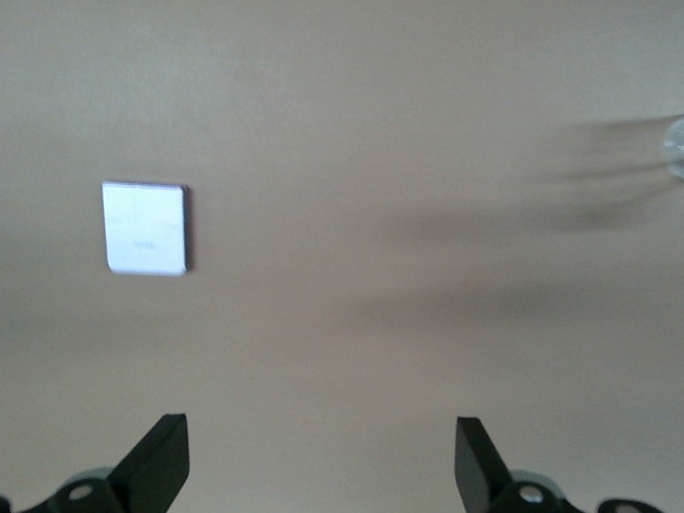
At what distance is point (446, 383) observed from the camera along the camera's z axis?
486 mm

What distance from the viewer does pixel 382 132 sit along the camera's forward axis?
1.398 feet

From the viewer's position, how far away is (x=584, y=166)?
42.7cm

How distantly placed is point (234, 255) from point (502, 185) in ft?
0.891

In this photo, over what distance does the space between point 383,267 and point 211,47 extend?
0.258 metres

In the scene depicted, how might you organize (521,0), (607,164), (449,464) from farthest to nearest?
(449,464) > (607,164) > (521,0)

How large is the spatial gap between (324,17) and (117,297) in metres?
0.340

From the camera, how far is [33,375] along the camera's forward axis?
1.629 ft

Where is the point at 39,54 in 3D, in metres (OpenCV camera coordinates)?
(-0.272, -0.182, 0.419)

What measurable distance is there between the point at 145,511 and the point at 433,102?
38.9 cm

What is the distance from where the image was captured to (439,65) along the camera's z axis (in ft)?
1.347

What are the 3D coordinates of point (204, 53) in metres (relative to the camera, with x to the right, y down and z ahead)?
(-0.123, -0.183, 0.415)

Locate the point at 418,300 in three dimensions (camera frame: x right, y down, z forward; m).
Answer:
(0.078, 0.045, 0.464)

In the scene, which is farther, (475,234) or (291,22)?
(475,234)

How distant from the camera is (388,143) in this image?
0.428 m

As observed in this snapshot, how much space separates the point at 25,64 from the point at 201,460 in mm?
436

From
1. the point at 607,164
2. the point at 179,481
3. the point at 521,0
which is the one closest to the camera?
the point at 179,481

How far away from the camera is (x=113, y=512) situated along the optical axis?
0.103m

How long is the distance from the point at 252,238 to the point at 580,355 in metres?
0.364

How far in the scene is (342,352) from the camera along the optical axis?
48.0 cm

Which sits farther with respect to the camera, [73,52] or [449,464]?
[449,464]

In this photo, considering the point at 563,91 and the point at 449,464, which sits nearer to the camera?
the point at 563,91

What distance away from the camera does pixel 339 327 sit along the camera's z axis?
474 millimetres
